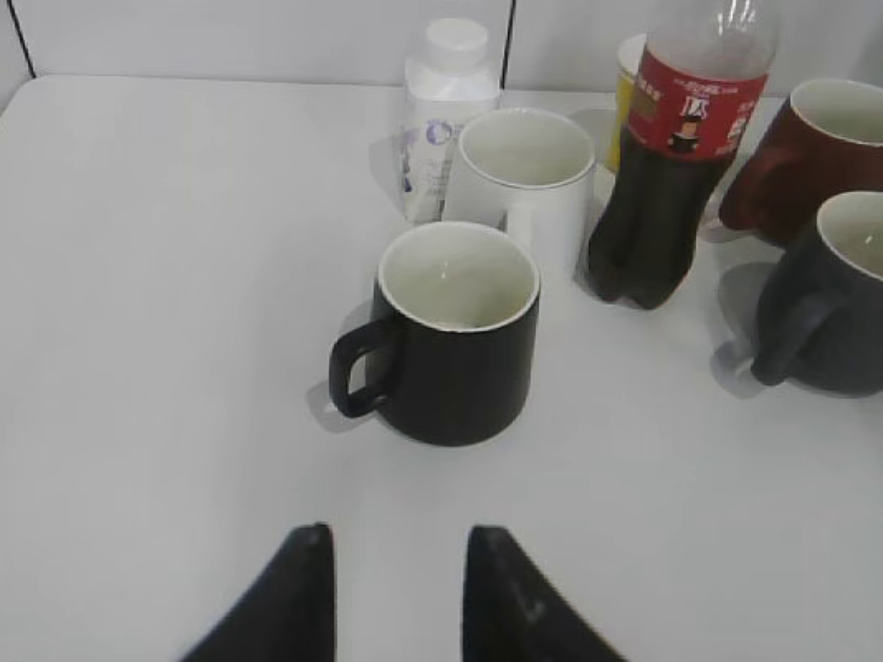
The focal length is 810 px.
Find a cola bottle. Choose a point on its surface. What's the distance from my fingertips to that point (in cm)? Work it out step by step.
Where the fingertips would meet: pixel (398, 609), depth ≈ 12.0 cm
Cola bottle: pixel (706, 57), depth ≈ 39.0 cm
Forward = object depth - fingertip depth = 39.0 - 12.0 = 27.0 cm
Right of the fingertips ≈ 15.3 cm
Down from the fingertips ≈ -18.3 cm
Distance = √(forward² + right² + down²) = √(27.0² + 15.3² + (-18.3)²) = 36.0 cm
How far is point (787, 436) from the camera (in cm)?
43.6
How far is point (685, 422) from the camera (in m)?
0.441
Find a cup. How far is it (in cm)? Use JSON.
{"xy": [447, 340], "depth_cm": 36.9}
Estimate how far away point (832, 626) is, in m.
0.364
